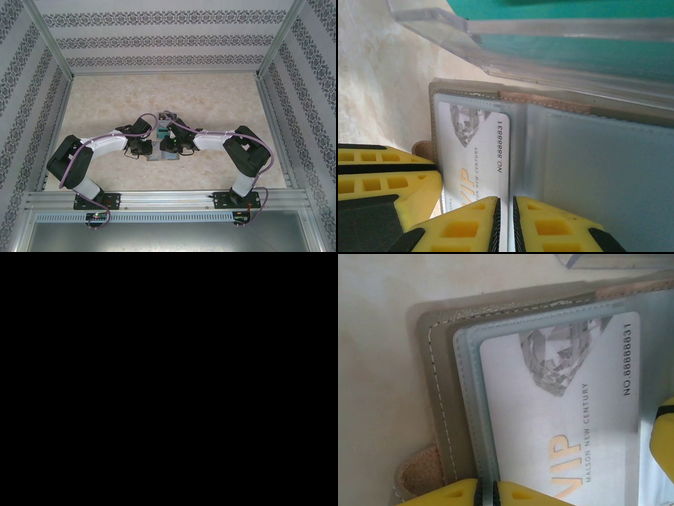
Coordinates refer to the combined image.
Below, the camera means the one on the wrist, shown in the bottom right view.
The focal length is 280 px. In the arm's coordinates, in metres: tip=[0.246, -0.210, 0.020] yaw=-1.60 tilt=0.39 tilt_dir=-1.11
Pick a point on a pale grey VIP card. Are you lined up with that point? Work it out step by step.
Pale grey VIP card: at (563, 432)
Where the gripper would land: (486, 490)
Gap right in the image ≈ 0.025 m
Gap up in the image ≈ 0.020 m
Image right, in the arm's axes = (cos(yaw), sin(yaw)) = (cos(-1.60), sin(-1.60)) = (-0.029, -1.000)
Image up, in the arm's axes = (-sin(yaw), cos(yaw)) = (1.000, -0.029)
Move = gap right × image right + gap up × image up = 0.025 × (-0.029, -1.000) + 0.020 × (1.000, -0.029) = (0.019, -0.026) m
New position = tip + move = (0.246, -0.210) + (0.019, -0.026) = (0.265, -0.236) m
Length of the move = √(0.019² + (-0.026)²) = 0.032 m
Lined up (within 0.02 m)? 0.032 ≥ 0.02, so no
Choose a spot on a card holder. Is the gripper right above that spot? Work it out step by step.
Card holder: at (441, 382)
Where the gripper would land: (486, 490)
Gap right in the image ≈ -0.013 m
Gap up in the image ≈ 0.038 m
Image right, in the arm's axes = (cos(yaw), sin(yaw)) = (cos(-1.60), sin(-1.60)) = (-0.029, -1.000)
Image up, in the arm's axes = (-sin(yaw), cos(yaw)) = (1.000, -0.029)
Move = gap right × image right + gap up × image up = -0.013 × (-0.029, -1.000) + 0.038 × (1.000, -0.029) = (0.038, 0.012) m
New position = tip + move = (0.246, -0.210) + (0.038, 0.012) = (0.284, -0.198) m
Length of the move = √(0.038² + 0.012²) = 0.040 m
Lined up (within 0.02 m)? 0.040 ≥ 0.02, so no
